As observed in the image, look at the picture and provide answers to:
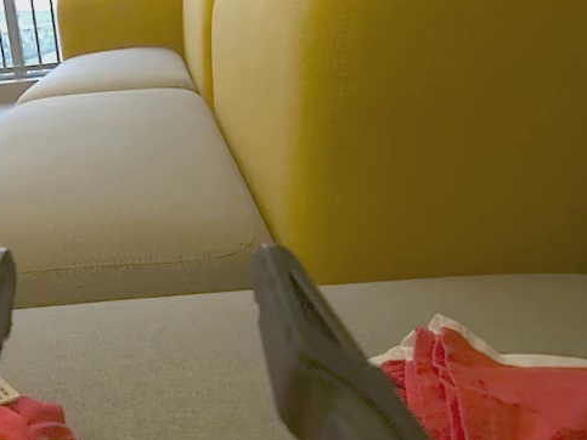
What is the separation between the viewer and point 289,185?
0.696m

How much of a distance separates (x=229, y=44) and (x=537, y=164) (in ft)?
2.430

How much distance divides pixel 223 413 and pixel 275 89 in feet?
1.650

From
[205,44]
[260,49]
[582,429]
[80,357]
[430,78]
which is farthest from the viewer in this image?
[205,44]

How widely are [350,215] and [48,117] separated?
90.0 cm

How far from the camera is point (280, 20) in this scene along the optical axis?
745 mm

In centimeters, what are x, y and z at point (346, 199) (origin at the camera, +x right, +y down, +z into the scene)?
(5.1, -2.0, 64.8)

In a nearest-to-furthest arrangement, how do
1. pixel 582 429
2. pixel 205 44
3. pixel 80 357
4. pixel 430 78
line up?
pixel 582 429, pixel 80 357, pixel 430 78, pixel 205 44

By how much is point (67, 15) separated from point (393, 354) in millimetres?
2851

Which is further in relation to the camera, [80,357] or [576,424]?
[80,357]

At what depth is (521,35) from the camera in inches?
23.94

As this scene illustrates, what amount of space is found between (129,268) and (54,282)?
8.7 cm

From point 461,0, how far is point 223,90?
0.794 meters

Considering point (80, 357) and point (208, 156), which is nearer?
point (80, 357)

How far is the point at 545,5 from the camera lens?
60.4 cm

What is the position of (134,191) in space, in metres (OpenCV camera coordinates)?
(-0.212, -0.039, 0.796)

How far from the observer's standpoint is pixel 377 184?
25.31 inches

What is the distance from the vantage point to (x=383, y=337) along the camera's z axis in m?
0.445

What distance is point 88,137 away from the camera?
3.539 ft

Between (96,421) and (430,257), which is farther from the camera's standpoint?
(430,257)

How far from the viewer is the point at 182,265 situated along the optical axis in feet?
2.201

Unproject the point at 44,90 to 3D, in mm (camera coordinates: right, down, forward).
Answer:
(-765, -410, 1759)

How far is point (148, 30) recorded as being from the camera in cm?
279.9
